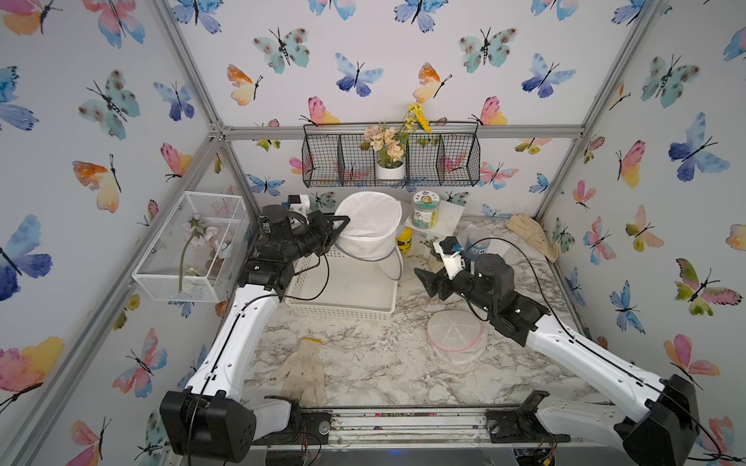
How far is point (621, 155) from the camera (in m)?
0.83
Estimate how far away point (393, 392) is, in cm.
81.5
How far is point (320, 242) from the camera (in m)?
0.64
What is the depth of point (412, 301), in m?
0.99
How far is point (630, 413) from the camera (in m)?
0.43
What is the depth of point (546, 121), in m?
0.95
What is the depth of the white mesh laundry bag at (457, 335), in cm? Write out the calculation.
Real span ~ 17.9 cm
Edges: (435, 313), (479, 357)
Span in pixels = sqrt((479 - 435)**2 + (357 - 313)**2) = 62 px
Focal length ~ 290 px
Depth = focal length * real span / span in pixels = 290 * 17.9 / 62 = 83.7 cm
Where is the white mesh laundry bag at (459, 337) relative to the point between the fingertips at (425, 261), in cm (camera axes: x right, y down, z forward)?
11.4, 22.5, 10.6
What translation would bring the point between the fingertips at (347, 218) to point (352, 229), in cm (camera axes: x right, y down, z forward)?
1.1, 2.6, -1.0
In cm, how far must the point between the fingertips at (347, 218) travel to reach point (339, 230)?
5.7
